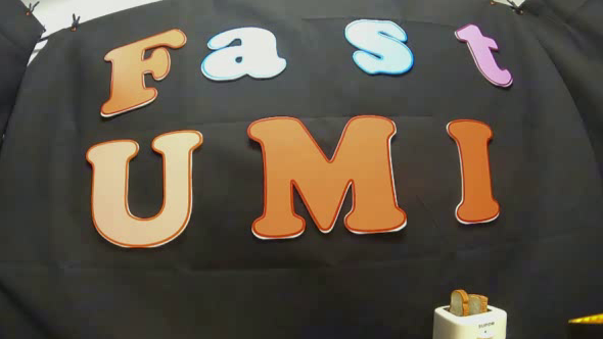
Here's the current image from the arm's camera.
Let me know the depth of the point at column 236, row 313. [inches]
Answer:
Depth: 23.8 inches.
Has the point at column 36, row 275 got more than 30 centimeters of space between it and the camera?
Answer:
Yes.
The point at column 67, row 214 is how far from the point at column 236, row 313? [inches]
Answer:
Roughly 18.8 inches.
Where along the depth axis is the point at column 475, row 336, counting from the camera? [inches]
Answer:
It's roughly 19.2 inches from the lens.
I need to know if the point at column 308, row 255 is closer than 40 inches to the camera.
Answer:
Yes.
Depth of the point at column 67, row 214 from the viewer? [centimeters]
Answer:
About 61.8 centimeters from the camera.
